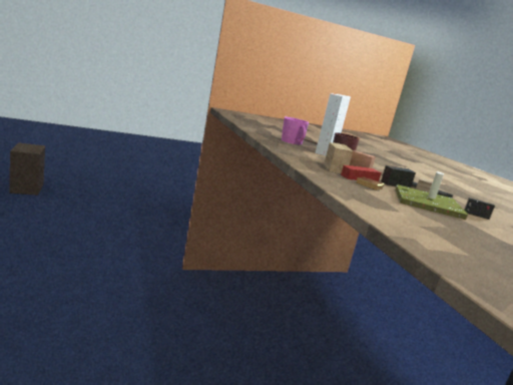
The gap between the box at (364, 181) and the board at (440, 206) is 35 millimetres.
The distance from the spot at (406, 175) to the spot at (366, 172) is 111 millimetres.
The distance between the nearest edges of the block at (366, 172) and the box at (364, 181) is 10 millimetres.
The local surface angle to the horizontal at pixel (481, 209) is 90°.
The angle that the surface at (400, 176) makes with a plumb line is 0°.
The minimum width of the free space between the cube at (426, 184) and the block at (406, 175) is 14 millimetres.
